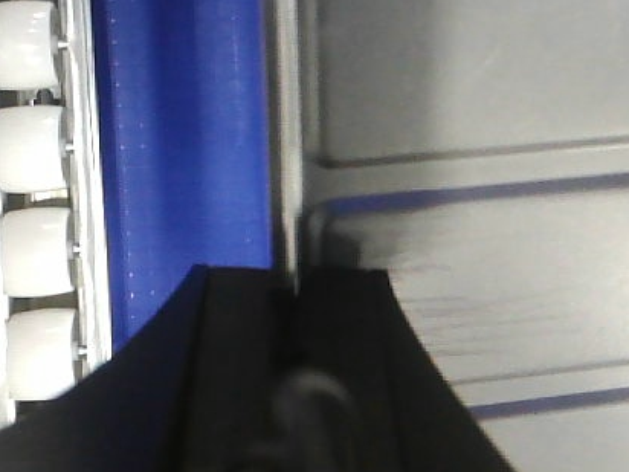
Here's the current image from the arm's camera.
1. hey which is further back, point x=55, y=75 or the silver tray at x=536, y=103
Point x=55, y=75 is further away.
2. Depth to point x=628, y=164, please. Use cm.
Approximately 13.1cm.
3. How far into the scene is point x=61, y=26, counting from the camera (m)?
Approximately 0.247m.
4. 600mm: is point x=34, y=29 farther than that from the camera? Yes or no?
No
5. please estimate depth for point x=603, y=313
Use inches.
Roughly 5.5in.
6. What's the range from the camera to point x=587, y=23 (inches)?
4.7in or so.
